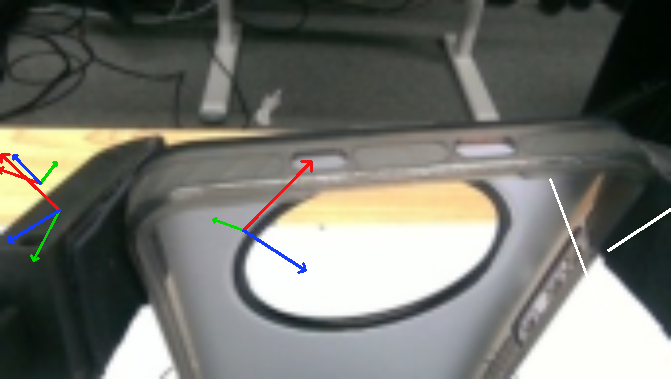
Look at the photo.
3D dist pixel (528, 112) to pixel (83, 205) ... 5.4 feet.
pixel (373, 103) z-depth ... 5.1 feet.
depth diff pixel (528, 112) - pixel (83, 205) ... 4.9 feet.
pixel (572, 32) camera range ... 6.4 feet.
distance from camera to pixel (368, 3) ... 6.6 feet.
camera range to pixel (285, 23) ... 6.0 feet.
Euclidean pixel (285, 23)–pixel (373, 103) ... 1.7 feet.
